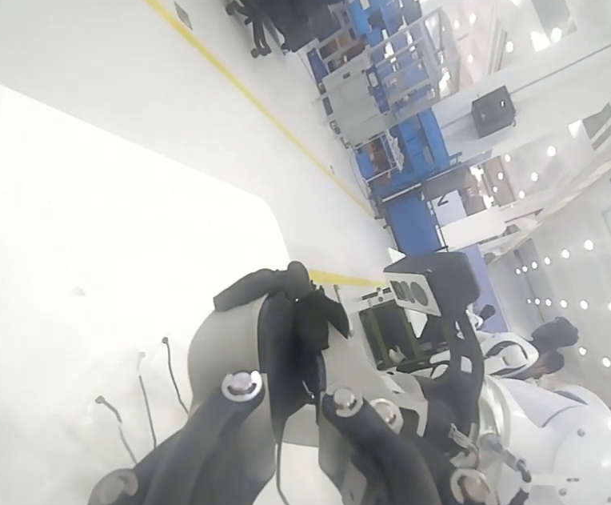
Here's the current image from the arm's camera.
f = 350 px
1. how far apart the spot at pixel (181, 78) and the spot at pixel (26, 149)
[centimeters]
201.6 centimeters.
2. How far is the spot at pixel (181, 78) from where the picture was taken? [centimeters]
210.8 centimeters.
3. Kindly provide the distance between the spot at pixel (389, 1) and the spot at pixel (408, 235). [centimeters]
295.6 centimeters.
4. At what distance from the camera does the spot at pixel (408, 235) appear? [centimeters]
560.1 centimeters.
